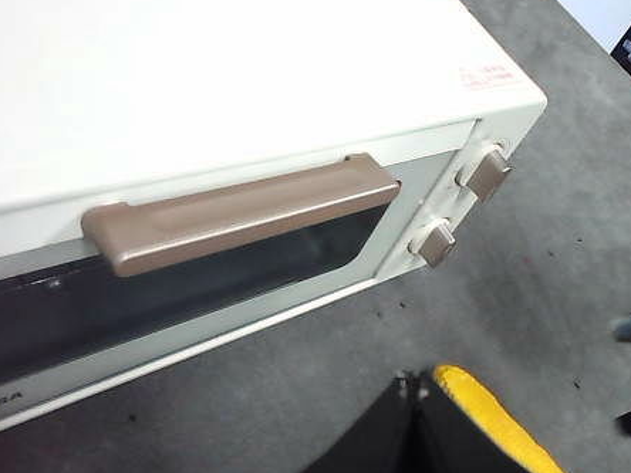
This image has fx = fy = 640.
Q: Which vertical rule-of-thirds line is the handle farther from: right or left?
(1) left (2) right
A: 2
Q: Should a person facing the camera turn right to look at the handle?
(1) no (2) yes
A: 2
